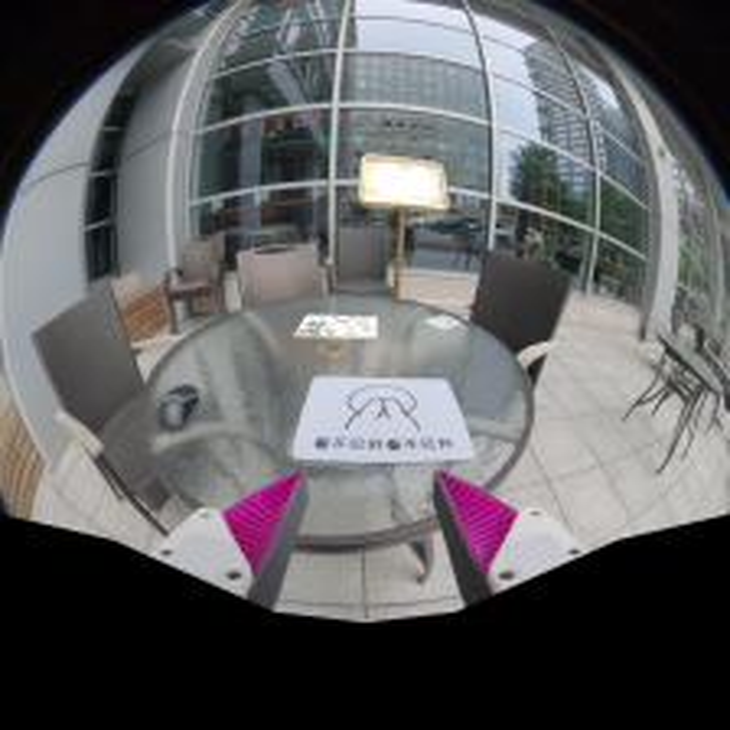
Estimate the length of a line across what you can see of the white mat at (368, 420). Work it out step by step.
Actual size ~ 26.7 cm
Endpoints: (302, 419), (465, 423)
Size in pixels = sqrt((465 - 302)**2 + (423 - 419)**2) = 163 px
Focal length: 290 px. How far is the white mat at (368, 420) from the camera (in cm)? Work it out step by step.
Distance = focal length * actual size / size in pixels = 290 * 26.7 / 163 = 47.5 cm
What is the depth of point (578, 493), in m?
1.024
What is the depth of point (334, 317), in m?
0.847
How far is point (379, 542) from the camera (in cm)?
27.5
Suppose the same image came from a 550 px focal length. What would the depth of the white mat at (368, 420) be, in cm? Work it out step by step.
Distance = focal length * actual size / size in pixels = 550 * 26.7 / 163 = 90.1 cm
